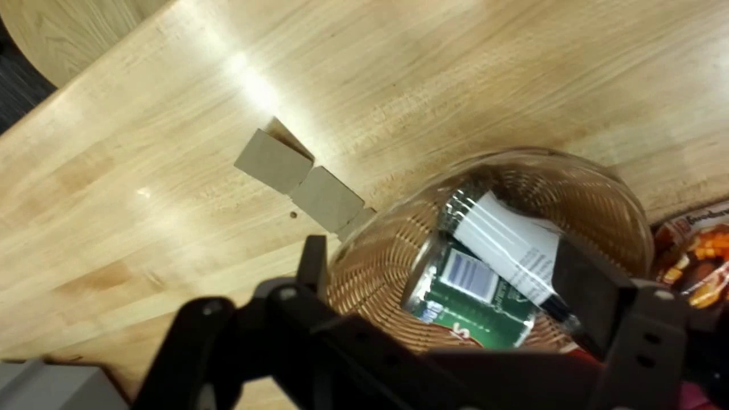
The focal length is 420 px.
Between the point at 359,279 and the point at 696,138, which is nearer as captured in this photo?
the point at 696,138

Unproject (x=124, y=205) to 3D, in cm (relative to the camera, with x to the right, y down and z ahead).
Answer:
(-22.6, 0.0, 39.3)

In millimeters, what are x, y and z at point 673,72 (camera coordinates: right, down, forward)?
(176, -76, 238)

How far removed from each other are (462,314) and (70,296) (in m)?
0.46

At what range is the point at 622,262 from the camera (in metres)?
0.26

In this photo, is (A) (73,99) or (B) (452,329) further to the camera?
(A) (73,99)

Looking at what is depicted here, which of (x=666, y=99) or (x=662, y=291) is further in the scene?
(x=666, y=99)

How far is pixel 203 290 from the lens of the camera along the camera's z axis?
427mm

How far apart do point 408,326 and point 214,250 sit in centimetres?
19.3

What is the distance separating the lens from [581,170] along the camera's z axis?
228mm

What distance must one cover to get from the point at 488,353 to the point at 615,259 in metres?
0.21

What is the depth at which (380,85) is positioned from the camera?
28.1cm

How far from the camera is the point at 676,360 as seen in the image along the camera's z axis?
0.274 feet

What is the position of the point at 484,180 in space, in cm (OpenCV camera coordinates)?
(7.3, -1.5, 25.7)

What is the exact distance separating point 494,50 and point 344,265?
17.6cm

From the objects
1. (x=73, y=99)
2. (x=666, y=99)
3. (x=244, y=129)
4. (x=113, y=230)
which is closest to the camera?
(x=666, y=99)

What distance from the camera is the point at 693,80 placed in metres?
0.24

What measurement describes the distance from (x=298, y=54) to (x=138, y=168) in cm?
18.9

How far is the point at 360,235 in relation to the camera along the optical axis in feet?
0.92

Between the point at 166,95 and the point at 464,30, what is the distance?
22.7 cm

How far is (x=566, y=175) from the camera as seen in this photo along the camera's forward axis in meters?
0.25

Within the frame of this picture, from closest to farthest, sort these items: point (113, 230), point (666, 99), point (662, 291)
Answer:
point (662, 291) < point (666, 99) < point (113, 230)

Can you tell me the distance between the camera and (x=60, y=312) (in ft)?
1.66
